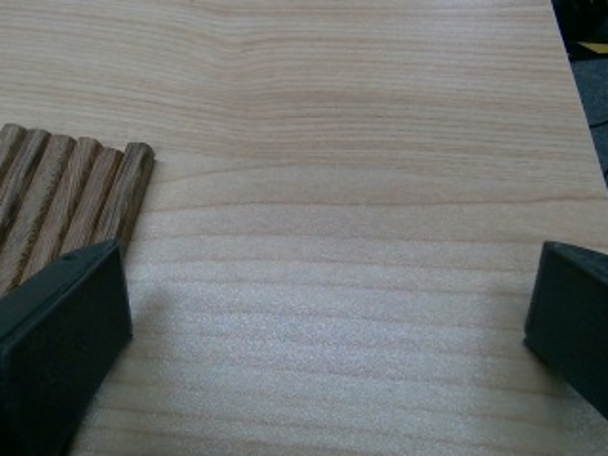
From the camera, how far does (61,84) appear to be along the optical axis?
0.129 m

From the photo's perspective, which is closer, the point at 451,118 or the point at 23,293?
the point at 23,293

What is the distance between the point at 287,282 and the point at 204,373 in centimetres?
2.9

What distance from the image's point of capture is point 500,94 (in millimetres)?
132

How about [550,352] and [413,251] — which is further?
[413,251]

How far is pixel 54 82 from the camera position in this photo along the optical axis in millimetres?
130

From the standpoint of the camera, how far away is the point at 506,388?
3.65 inches

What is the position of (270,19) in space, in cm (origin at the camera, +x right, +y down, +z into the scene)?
(-1.2, -7.4, 14.5)

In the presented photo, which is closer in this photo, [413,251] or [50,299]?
[50,299]

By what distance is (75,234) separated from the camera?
0.098 m

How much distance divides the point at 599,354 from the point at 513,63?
10.3cm

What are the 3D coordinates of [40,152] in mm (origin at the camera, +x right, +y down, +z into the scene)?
(-73, -21, 111)

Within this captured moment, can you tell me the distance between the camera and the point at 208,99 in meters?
0.128

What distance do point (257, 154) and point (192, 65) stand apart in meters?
0.043

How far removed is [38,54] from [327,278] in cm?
12.3

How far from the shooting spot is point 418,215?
0.111 meters

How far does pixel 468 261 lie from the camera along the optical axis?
10.6 centimetres
